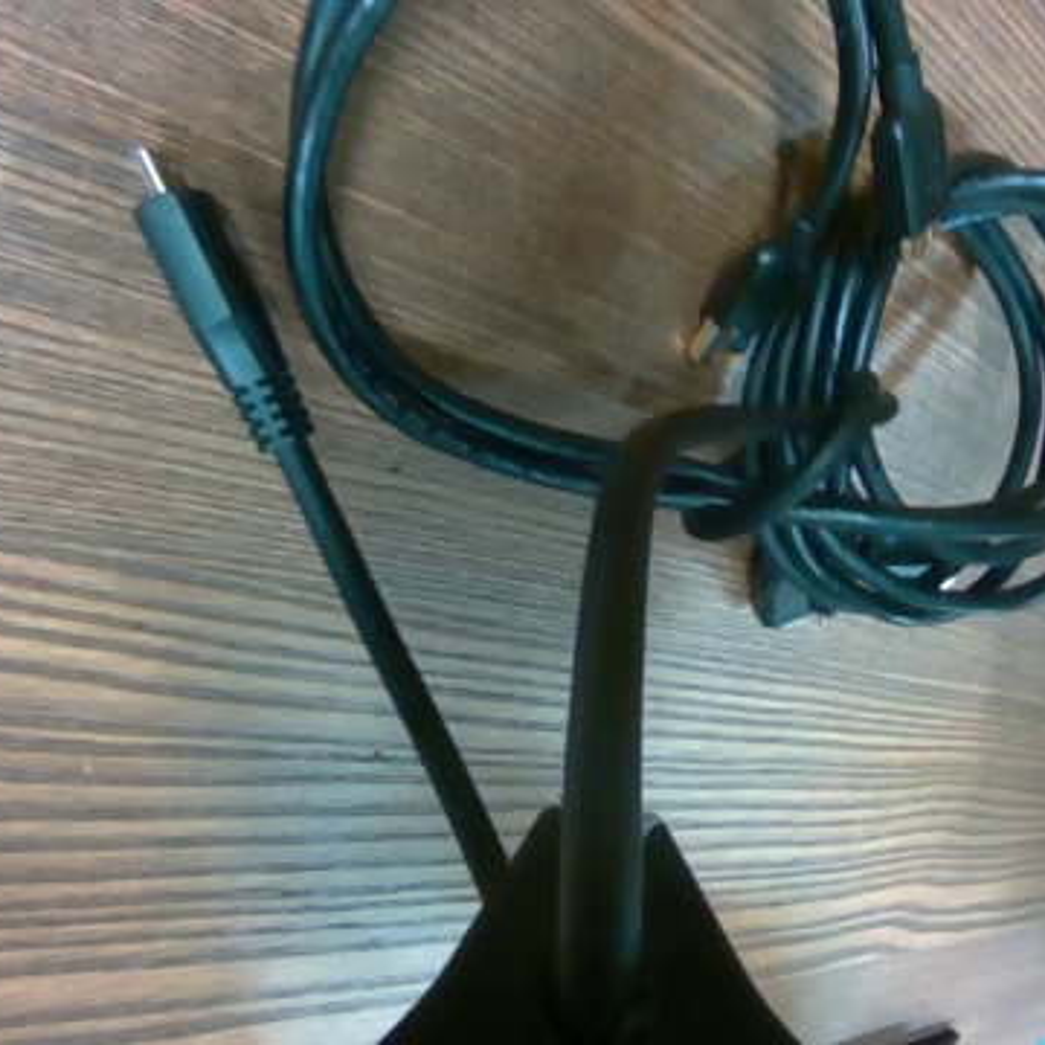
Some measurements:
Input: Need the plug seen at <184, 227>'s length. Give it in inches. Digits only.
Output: 1.9
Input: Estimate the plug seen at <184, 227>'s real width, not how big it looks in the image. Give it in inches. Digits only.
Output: 0.5
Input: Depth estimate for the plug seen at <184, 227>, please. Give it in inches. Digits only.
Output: 5.4
